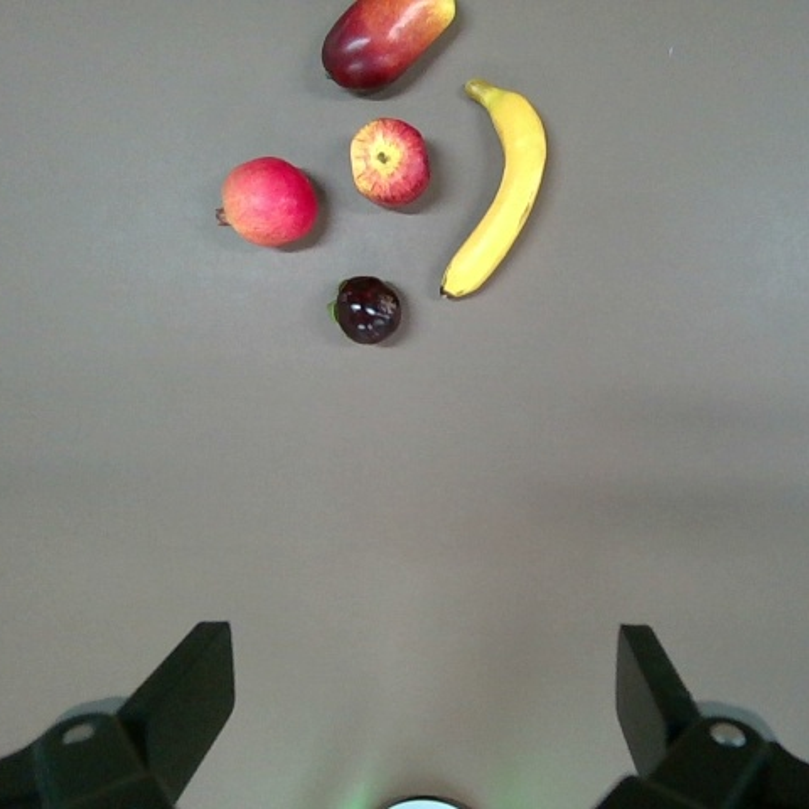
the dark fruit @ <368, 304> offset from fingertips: 7.5 cm to the left, 12.0 cm up, 41.6 cm forward.
